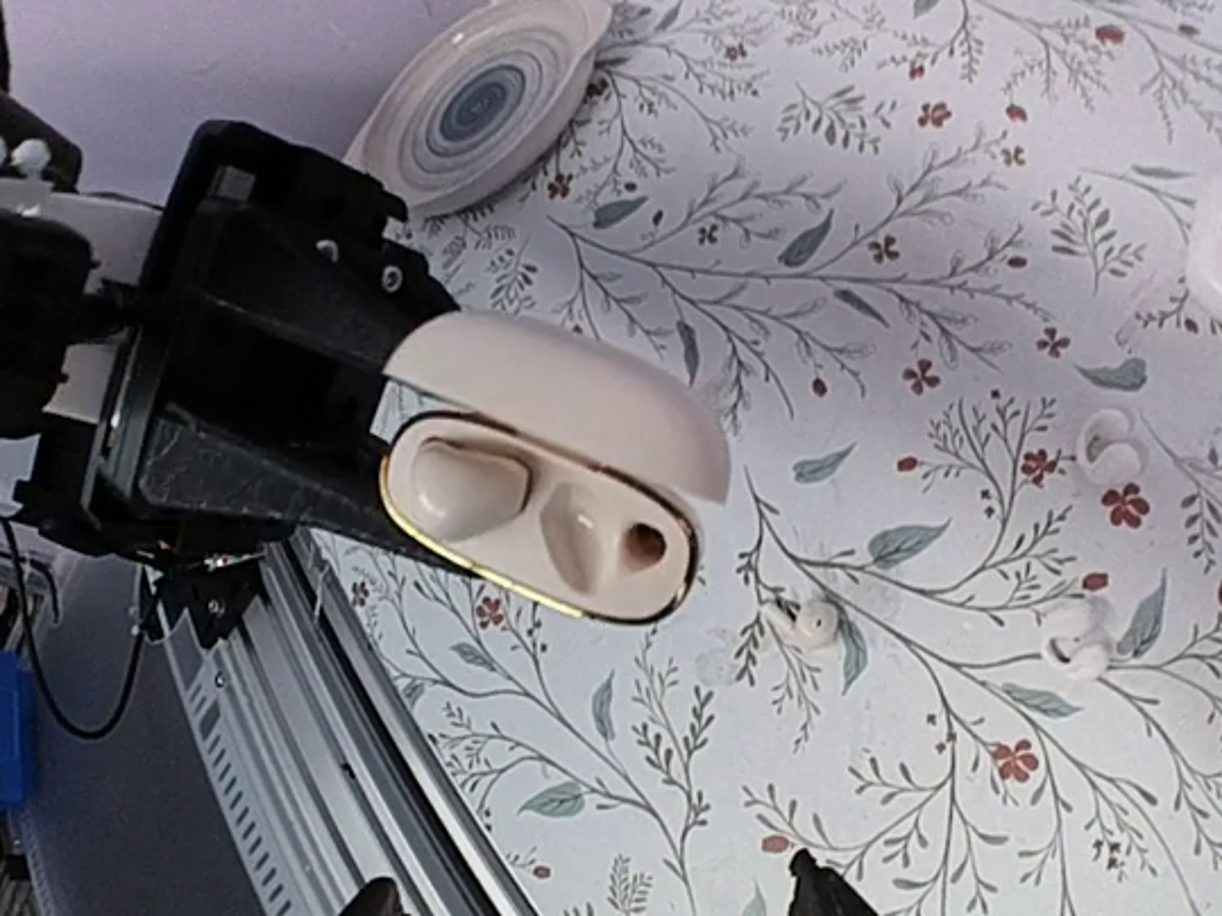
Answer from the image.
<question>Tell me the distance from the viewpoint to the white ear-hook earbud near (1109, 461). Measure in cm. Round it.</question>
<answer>22 centimetres</answer>
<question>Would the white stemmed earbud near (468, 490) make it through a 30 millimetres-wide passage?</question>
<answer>Yes</answer>
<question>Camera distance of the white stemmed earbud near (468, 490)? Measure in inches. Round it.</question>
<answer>5 inches</answer>
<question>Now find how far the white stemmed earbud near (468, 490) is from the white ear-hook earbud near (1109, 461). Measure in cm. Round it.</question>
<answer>22 centimetres</answer>
